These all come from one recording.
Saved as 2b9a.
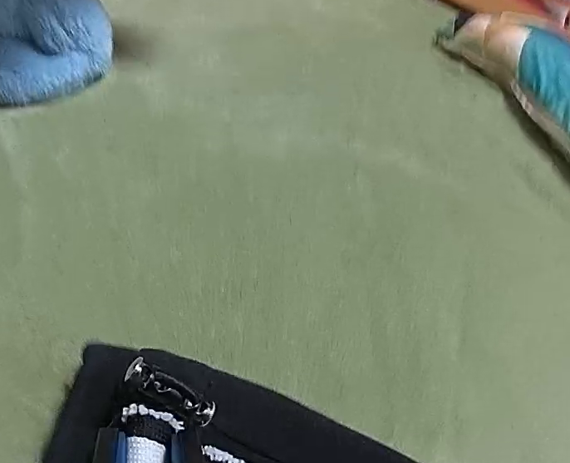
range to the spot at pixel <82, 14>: 12.4 inches
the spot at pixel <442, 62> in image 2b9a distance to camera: 24.3 inches
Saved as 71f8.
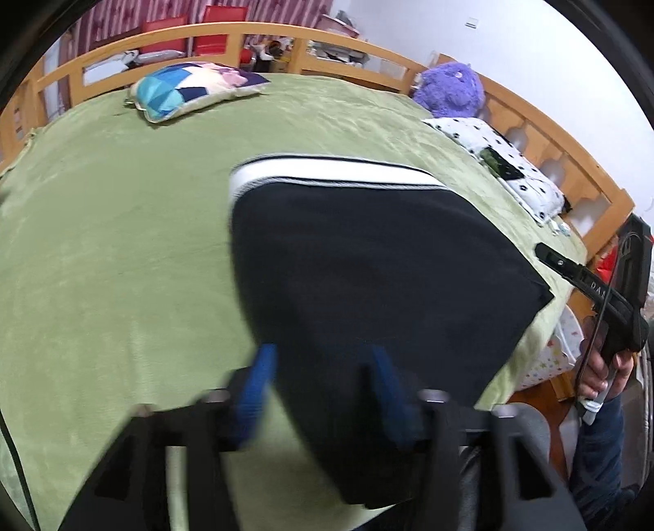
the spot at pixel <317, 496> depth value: 5.4 inches
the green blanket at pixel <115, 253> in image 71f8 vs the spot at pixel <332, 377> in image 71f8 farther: the green blanket at pixel <115, 253> in image 71f8
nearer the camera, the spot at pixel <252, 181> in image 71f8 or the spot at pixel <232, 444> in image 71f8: the spot at pixel <232, 444> in image 71f8
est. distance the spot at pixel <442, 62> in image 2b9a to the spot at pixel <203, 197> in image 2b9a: 18.6 inches
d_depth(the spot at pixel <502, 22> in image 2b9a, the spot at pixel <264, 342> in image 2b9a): 15.4 inches
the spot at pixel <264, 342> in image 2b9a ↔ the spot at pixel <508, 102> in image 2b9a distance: 20.5 inches
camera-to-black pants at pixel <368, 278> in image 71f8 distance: 7.3 inches
